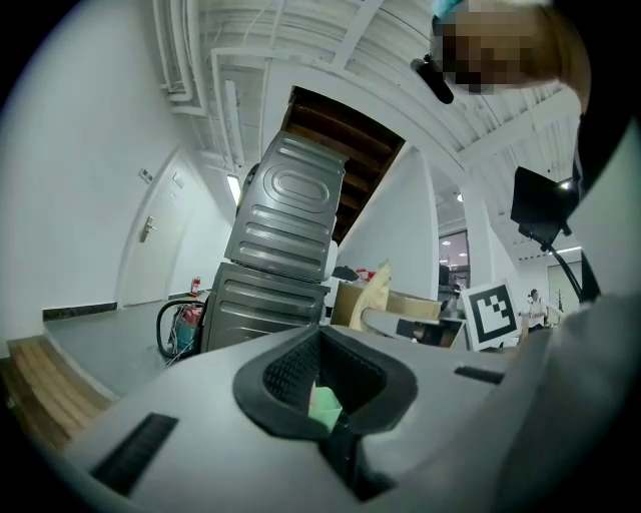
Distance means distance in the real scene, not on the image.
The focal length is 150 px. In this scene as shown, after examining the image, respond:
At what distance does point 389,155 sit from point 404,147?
0.260m

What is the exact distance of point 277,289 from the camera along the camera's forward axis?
64.6 cm

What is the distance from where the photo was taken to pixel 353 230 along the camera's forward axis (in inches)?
93.57

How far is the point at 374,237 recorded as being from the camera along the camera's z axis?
1.789 m

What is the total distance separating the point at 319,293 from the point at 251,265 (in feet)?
1.109

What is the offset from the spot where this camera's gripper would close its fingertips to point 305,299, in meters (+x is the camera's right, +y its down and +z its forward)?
(-0.077, 0.157, 0.572)

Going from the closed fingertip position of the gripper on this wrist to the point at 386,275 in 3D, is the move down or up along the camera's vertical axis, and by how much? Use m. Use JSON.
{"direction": "up", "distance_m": 0.022}

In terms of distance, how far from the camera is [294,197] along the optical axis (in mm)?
733

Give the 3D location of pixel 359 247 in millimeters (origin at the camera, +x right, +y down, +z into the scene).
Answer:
(535, -84, 2075)

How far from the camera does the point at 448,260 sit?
3.817 meters

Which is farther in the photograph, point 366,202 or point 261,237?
point 366,202

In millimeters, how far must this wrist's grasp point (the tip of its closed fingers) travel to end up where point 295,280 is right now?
588

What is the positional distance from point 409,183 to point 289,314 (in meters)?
1.643

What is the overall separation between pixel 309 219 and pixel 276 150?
17.67 inches

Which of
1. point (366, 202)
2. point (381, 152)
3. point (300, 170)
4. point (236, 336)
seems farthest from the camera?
point (366, 202)

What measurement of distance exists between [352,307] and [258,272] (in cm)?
53.5

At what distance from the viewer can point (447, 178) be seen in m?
1.870

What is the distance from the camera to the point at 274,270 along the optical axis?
0.652 metres

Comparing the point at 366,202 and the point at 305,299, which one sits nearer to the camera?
the point at 305,299

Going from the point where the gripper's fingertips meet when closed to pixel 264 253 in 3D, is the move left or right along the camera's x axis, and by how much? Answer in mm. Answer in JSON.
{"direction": "left", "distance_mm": 256}

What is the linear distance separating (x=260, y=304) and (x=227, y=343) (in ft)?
0.759

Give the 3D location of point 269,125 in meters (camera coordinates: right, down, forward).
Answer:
(-0.546, -1.379, 1.289)

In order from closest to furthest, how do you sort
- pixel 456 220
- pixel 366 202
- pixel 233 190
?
pixel 366 202, pixel 233 190, pixel 456 220

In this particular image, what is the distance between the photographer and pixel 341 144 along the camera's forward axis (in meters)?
1.438

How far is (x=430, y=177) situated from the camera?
1189 millimetres

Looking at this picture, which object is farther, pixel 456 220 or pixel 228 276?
pixel 456 220

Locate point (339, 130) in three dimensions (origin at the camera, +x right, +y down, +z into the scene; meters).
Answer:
(0.188, -1.275, 1.301)
